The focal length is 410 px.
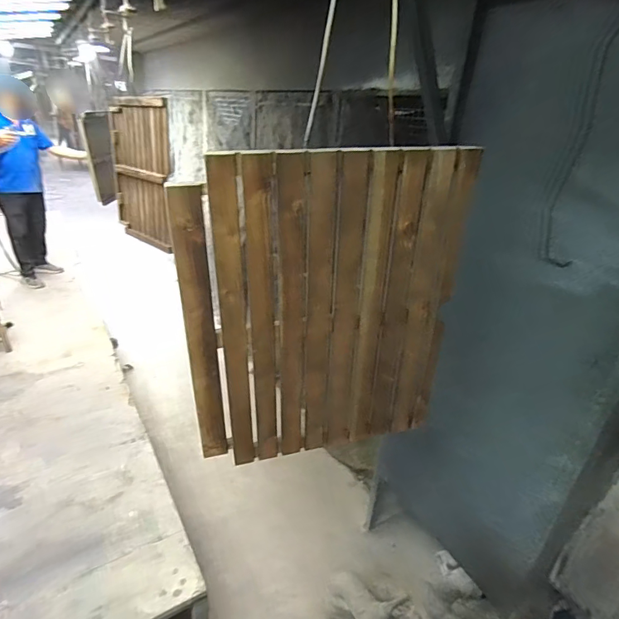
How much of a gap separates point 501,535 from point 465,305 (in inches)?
34.87

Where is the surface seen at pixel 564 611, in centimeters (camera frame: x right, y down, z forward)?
(106.4, 126.2, 173.3)

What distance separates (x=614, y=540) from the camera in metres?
1.55

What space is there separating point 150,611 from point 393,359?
1.28m

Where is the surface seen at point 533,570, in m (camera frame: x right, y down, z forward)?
(0.813, 0.949, 1.506)

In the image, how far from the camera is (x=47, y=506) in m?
1.78

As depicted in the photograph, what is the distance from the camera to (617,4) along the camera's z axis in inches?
39.26

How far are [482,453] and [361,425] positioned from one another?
2.421 ft

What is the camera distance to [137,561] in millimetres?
1570

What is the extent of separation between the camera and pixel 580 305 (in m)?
1.19

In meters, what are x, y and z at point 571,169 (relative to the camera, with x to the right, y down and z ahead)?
(0.707, -0.379, 1.119)

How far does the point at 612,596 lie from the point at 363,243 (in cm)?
178.0

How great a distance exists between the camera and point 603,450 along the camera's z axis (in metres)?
1.52

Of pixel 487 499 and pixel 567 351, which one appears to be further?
pixel 487 499

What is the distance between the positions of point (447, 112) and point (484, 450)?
1249 mm

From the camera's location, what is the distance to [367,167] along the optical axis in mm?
762

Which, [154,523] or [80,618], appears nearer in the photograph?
[80,618]

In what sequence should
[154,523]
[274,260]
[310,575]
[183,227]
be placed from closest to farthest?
[183,227] < [274,260] < [154,523] < [310,575]

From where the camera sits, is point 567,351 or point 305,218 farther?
point 567,351

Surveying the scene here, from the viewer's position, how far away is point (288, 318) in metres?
0.87

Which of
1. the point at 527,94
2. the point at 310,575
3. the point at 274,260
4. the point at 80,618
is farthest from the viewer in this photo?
the point at 310,575

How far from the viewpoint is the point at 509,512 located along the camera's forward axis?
4.977ft

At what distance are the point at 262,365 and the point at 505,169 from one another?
3.256 feet
